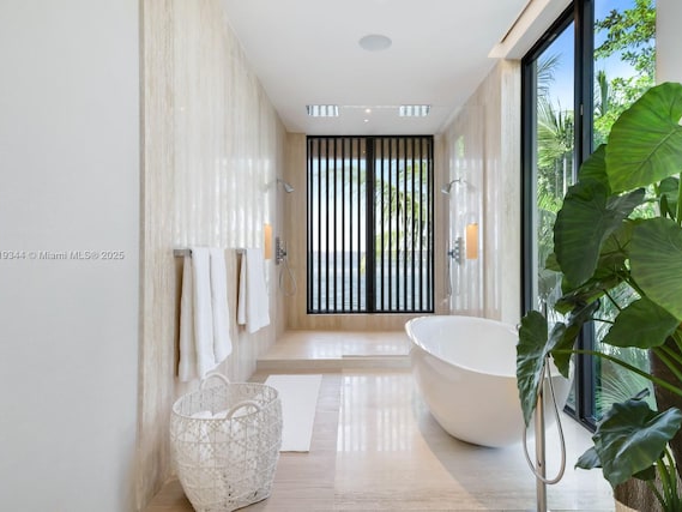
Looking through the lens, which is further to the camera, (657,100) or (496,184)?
(496,184)

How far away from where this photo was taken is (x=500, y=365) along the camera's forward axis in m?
2.98

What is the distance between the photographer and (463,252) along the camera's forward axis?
12.6 feet

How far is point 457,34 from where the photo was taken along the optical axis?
2.90 m

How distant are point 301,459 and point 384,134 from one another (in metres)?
3.95

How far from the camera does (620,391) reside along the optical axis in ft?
6.75

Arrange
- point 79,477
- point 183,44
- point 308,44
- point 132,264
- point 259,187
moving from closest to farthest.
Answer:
point 79,477
point 132,264
point 183,44
point 308,44
point 259,187

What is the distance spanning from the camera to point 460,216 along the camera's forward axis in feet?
12.6

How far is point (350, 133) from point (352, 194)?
78 cm

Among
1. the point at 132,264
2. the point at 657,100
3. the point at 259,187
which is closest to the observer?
the point at 657,100

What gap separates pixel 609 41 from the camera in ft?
7.10

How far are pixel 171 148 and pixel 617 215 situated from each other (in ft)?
6.28

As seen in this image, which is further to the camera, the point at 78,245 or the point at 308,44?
the point at 308,44

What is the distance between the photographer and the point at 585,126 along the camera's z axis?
93.5 inches

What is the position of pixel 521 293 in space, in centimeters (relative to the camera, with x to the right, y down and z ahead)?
(149, 31, 325)

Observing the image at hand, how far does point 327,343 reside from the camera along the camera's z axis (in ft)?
14.2

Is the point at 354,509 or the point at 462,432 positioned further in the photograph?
the point at 462,432

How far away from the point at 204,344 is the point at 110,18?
149cm

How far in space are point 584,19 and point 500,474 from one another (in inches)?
104

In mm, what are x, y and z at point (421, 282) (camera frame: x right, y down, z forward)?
(874, 286, 4310)

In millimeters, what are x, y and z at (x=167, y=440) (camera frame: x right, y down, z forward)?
(-856, 912, 2003)

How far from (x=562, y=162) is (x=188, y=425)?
2689mm

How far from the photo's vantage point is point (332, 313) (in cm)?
510
